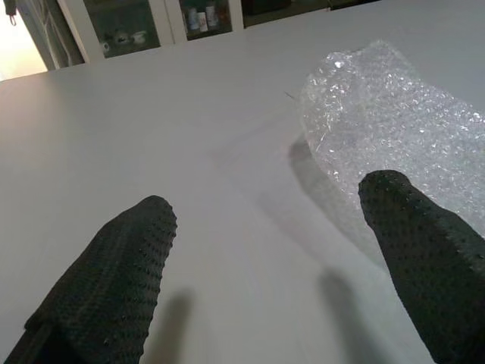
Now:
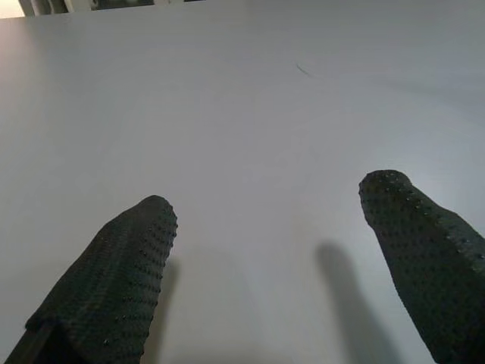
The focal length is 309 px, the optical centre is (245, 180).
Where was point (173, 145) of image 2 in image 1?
[174, 186]
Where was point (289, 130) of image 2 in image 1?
[275, 163]
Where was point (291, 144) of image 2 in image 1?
[276, 176]
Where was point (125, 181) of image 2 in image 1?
hidden
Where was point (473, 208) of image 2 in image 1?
hidden
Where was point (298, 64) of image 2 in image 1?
[286, 97]
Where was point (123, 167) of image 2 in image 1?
hidden
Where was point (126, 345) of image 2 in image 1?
on the gripper
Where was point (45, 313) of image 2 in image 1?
on the gripper
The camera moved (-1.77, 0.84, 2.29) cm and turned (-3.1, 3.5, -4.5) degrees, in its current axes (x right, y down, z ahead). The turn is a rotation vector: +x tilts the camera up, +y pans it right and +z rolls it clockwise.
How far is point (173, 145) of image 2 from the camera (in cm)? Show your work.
In image 1: (174, 186)
Lens distortion: small
Without the rotation = (174, 186) rotated by (3.1, -3.5, 4.5) degrees = (154, 163)
Parallax in x = 154 - 173 = -19 px
Pixels from centre = 154 - 245 = -91 px
Depth = (focal length × move right - pixels from centre × move ahead) / parallax = (309 × (-1.77) - (-91) × 2.29) / (-19) = (-546.93 - (-208.39)) / (-19) = -338.54 / (-19) = 17.8 cm
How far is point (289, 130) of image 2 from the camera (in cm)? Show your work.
In image 1: (275, 163)
Lens distortion: small
Without the rotation = (275, 163) rotated by (3.1, -3.5, 4.5) degrees = (258, 148)
Parallax in x = 258 - 289 = -31 px
Pixels from centre = 258 - 245 = 13 px
Depth = (focal length × move right - pixels from centre × move ahead) / parallax = (309 × (-1.77) - 13 × 2.29) / (-31) = (-546.93 - 29.77) / (-31) = -576.7 / (-31) = 18.6 cm
